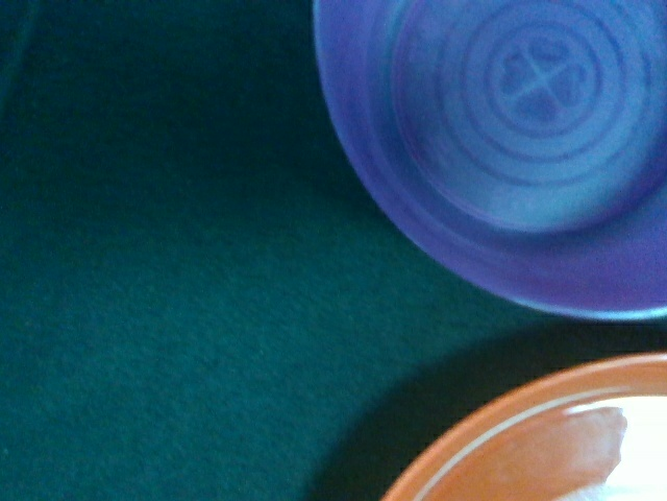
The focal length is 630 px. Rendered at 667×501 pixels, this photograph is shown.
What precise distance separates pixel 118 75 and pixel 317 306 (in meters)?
0.085

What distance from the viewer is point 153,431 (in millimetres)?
178

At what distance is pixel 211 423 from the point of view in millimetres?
178

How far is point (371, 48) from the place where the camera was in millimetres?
175

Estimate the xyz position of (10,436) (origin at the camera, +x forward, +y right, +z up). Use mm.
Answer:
(179, -91, -52)

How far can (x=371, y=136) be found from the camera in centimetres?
17.2

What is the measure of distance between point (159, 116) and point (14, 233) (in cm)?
5.2

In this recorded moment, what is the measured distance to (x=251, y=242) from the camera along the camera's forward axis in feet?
0.583

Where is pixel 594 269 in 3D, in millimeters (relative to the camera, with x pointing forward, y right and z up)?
(158, 64, -5)

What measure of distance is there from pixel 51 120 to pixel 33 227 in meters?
0.030

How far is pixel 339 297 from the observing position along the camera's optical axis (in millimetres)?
177

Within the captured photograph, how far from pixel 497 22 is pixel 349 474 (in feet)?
0.430

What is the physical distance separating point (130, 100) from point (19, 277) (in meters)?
0.058

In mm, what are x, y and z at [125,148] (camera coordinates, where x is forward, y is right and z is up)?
(179, -59, 29)

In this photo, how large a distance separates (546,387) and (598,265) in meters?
0.033

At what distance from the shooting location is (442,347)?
0.579 ft

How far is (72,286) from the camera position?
17.9 cm

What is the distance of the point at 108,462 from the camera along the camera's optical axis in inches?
7.03
